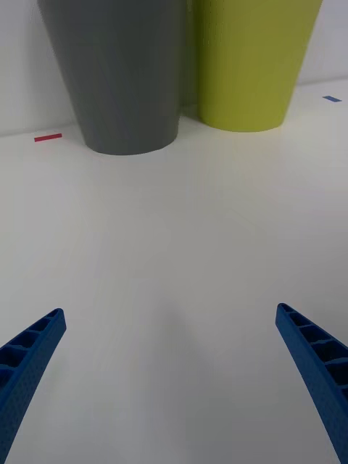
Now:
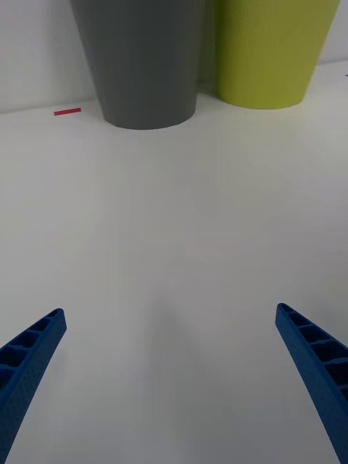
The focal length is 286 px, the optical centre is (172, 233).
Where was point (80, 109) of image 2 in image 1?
[60, 135]
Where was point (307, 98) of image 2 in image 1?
[288, 120]
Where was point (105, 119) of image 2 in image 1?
[86, 145]
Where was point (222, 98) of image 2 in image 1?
[204, 121]
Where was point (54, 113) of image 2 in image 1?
[34, 139]
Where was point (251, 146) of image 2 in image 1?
[236, 169]
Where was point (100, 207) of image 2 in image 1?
[81, 239]
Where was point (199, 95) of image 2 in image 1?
[181, 118]
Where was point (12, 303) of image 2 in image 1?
out of view
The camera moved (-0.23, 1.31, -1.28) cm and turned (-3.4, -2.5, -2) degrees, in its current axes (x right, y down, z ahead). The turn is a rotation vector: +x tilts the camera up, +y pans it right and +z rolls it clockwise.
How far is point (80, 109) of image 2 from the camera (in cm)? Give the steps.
Same point in image 1: (60, 135)
Lens distortion: small
Without the rotation = (60, 135) rotated by (3.4, 2.5, 2) degrees = (76, 114)
Disparity in y = 114 - 109 = 5 px, too small to triangulate
Depth ~ 49.7 cm
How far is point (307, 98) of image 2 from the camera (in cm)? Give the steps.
Same point in image 1: (288, 120)
Lens distortion: small
Without the rotation = (288, 120) rotated by (3.4, 2.5, 2) degrees = (310, 102)
Disparity in y = 102 - 98 = 4 px, too small to triangulate
Depth ~ 49.4 cm
